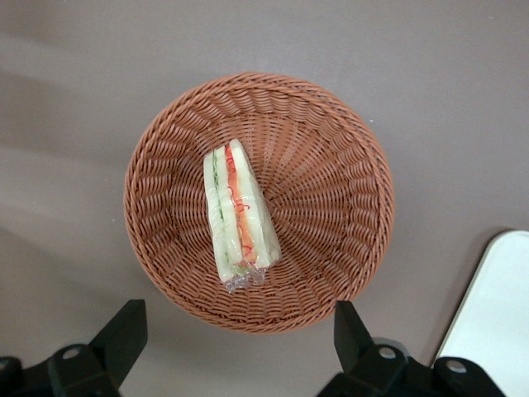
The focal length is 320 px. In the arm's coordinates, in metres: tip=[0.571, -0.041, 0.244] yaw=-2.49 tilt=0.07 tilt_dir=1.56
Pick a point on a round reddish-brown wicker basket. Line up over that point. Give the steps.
Round reddish-brown wicker basket: pixel (318, 161)
Spot straight below the gripper: (259, 227)
Gap right in the picture ≈ 0.064 m
Gap up in the picture ≈ 0.051 m
Picture right, in the arm's axes = (cos(yaw), sin(yaw)) = (cos(-2.49), sin(-2.49)) = (-0.795, -0.606)
Picture up, in the arm's axes = (-sin(yaw), cos(yaw)) = (0.606, -0.795)
Move = gap right × picture right + gap up × picture up = 0.064 × (-0.795, -0.606) + 0.051 × (0.606, -0.795) = (-0.020, -0.079) m
Goal = tip + move = (0.571, -0.041) + (-0.020, -0.079) = (0.551, -0.120) m
Distance to move = √((-0.020)² + (-0.079)²) = 0.081 m
Lined up already (within 0.02 m)? 0.081 ≥ 0.02, so no
